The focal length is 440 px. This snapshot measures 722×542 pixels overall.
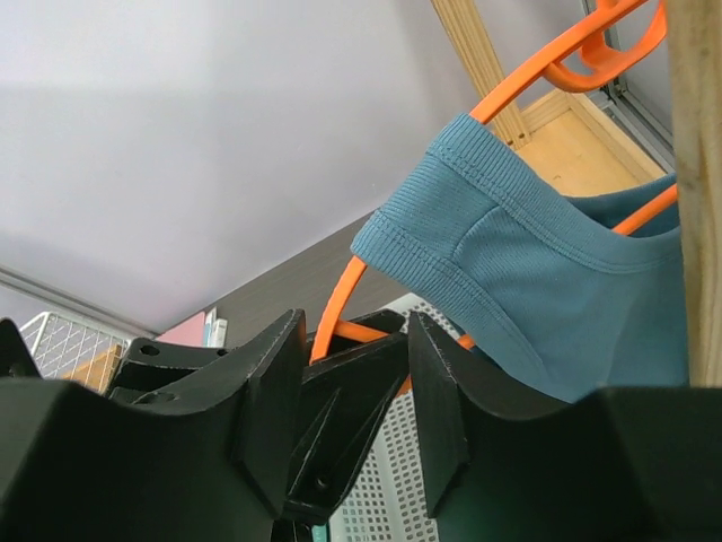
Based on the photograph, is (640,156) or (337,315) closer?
(337,315)

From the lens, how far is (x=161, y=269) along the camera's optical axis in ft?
3.35

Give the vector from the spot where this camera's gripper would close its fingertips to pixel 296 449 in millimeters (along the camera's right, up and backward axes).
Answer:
(-24, -53, -25)

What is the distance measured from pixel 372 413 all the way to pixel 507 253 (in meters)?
0.09

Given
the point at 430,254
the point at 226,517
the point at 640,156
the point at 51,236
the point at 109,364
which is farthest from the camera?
the point at 51,236

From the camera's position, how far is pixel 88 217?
871 millimetres

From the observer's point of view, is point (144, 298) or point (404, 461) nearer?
point (404, 461)

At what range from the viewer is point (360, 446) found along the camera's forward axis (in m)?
0.19

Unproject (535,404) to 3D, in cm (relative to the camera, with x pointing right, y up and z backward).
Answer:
(2.9, -2.2, -7.3)

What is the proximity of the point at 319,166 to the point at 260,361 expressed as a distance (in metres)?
0.80

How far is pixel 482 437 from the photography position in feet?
0.20

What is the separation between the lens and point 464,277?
174 mm

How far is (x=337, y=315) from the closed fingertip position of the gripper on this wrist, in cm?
3.5

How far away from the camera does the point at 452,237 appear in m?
0.17

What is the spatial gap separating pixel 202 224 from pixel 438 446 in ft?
3.03

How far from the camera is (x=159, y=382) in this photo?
184mm

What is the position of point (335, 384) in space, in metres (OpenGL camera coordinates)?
(-0.011, -0.045, -0.177)

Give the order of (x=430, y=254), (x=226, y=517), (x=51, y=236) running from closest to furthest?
(x=226, y=517), (x=430, y=254), (x=51, y=236)

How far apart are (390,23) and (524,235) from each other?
2.015 feet

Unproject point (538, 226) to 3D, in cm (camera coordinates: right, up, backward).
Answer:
(6.9, 1.7, -17.3)

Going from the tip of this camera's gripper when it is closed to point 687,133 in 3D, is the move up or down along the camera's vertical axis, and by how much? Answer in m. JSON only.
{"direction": "up", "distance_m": 0.059}

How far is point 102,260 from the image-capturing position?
97.0 centimetres

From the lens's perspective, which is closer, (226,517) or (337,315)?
(226,517)

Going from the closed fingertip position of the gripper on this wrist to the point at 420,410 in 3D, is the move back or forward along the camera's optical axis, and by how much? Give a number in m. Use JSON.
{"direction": "back", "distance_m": 0.034}

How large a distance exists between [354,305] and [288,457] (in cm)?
73.0

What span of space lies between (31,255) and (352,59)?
0.79 m

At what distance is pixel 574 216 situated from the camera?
0.17 meters
